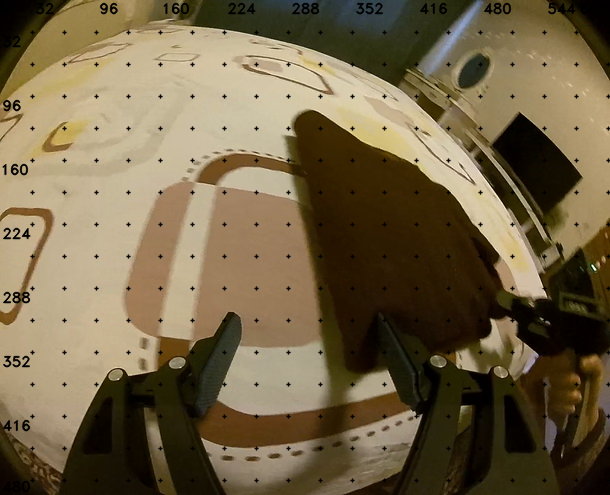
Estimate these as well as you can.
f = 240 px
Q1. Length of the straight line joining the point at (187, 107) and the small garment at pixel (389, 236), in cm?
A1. 27.3 centimeters.

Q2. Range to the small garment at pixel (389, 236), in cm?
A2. 16.5 centimeters.

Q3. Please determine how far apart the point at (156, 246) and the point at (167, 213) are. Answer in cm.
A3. 2.7 centimeters.

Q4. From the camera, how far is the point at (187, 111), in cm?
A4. 21.2 centimeters.

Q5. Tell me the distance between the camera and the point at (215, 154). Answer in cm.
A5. 18.5 centimeters.

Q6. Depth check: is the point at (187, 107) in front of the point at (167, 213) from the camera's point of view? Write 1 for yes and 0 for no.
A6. 0

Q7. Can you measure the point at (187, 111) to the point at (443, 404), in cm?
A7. 32.7 centimeters.

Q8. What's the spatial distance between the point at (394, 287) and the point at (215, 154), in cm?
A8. 18.4 centimeters.

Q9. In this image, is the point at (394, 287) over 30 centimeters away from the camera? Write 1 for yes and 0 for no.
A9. 0

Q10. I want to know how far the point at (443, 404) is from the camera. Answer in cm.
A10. 5.1 centimeters.

